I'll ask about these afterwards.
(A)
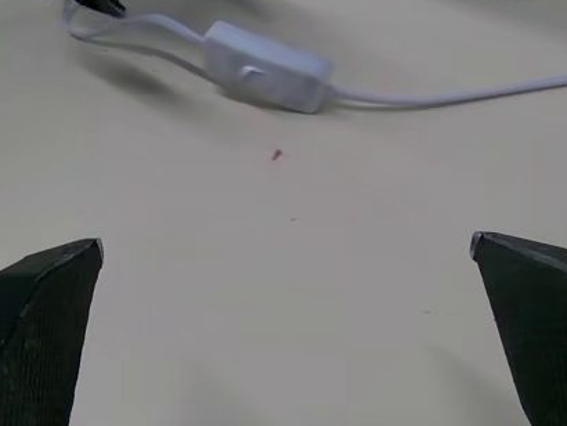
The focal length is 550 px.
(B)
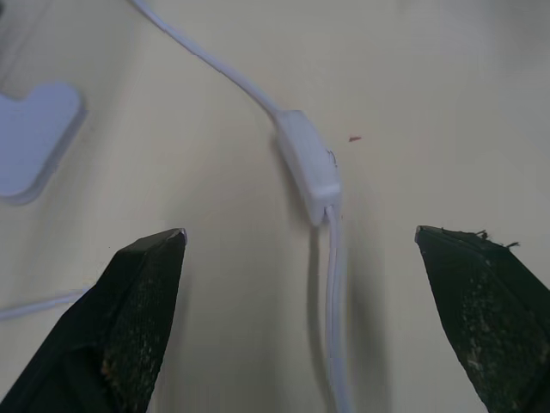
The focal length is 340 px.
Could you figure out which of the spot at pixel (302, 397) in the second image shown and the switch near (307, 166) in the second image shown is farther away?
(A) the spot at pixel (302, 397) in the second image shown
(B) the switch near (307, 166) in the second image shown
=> (B) the switch near (307, 166) in the second image shown
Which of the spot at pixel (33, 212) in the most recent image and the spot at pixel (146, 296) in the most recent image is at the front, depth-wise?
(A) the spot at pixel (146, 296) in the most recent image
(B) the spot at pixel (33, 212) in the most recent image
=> (A) the spot at pixel (146, 296) in the most recent image
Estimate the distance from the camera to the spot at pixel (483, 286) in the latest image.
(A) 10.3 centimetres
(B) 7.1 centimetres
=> (B) 7.1 centimetres
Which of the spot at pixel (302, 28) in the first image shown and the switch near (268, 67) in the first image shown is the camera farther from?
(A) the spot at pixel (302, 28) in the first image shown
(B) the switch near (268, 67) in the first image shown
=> (A) the spot at pixel (302, 28) in the first image shown
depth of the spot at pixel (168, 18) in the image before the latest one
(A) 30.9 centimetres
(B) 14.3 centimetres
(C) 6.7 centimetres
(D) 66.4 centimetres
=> (A) 30.9 centimetres
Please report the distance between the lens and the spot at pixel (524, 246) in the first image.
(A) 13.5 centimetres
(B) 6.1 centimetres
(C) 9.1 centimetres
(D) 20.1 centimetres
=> (C) 9.1 centimetres
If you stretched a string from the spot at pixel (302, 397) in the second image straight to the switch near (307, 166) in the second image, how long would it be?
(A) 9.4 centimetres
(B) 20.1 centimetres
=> (A) 9.4 centimetres
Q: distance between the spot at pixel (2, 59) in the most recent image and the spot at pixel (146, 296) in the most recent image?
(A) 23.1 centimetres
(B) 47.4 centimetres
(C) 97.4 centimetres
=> (A) 23.1 centimetres
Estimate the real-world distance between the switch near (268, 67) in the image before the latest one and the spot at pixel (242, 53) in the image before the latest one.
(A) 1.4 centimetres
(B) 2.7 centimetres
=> (A) 1.4 centimetres
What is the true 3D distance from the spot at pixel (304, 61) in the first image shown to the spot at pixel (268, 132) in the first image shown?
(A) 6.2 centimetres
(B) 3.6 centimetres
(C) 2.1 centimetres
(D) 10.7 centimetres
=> (B) 3.6 centimetres
